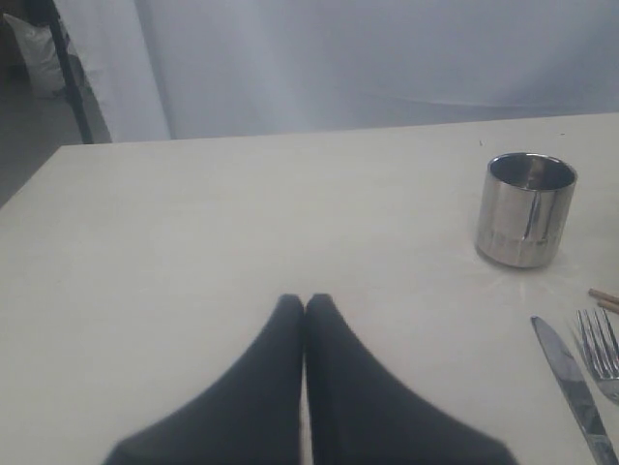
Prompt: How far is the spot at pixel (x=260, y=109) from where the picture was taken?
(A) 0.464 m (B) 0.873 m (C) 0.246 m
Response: B

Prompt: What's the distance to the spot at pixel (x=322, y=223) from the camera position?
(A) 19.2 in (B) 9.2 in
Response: A

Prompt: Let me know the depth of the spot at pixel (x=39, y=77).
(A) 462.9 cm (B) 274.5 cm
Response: B

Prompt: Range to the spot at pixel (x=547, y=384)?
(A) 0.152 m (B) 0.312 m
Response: B

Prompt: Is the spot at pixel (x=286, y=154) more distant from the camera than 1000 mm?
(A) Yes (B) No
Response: B

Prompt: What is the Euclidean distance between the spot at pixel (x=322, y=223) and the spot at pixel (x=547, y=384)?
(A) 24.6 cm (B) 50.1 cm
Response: A

